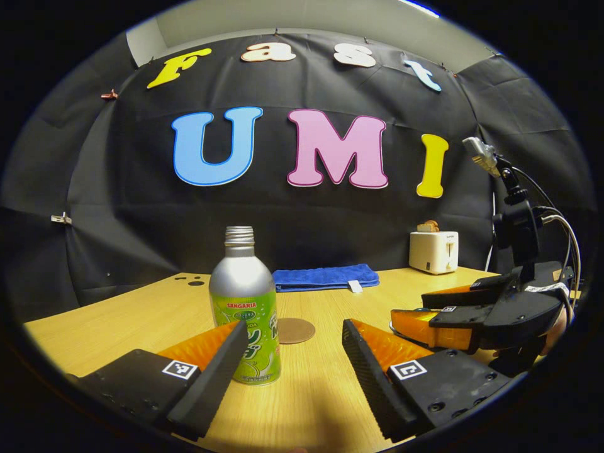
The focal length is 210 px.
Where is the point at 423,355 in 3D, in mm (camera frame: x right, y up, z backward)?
(69, -81, -75)

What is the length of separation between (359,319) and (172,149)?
81.2 cm

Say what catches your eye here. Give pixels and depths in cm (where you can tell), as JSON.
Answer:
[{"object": "round brown coaster", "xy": [295, 330], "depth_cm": 31.9}, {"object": "wooden table", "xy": [108, 321]}, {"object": "silver water bottle", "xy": [244, 308]}]

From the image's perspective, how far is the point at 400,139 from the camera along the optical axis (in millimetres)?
651

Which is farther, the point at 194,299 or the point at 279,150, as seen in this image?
the point at 279,150

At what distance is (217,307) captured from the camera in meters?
0.152

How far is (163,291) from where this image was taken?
483 mm

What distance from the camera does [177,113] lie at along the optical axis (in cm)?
53.8

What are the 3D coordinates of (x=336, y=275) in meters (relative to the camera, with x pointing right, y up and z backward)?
(0.118, -0.188, -0.651)

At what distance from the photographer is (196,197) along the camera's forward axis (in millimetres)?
618

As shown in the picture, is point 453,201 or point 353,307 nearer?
point 353,307

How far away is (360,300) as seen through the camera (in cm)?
47.1

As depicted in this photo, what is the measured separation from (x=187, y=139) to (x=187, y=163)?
0.104 m

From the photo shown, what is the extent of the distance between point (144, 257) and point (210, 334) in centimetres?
75.2

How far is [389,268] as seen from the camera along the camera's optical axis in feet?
2.549

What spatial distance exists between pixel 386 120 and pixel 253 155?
52.8 centimetres

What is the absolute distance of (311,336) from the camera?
0.963 feet
